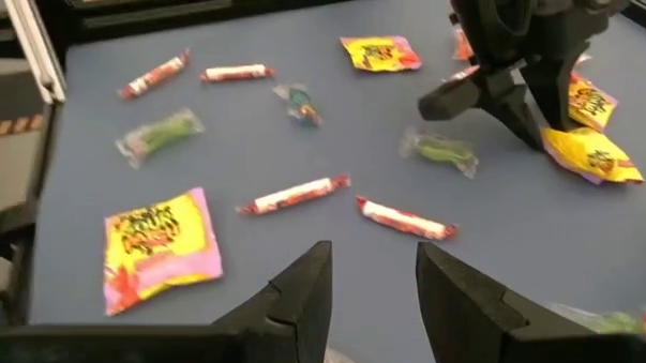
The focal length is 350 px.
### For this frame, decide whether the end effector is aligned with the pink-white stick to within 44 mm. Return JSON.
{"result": false}

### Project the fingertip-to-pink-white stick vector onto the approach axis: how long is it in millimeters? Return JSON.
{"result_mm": 146}

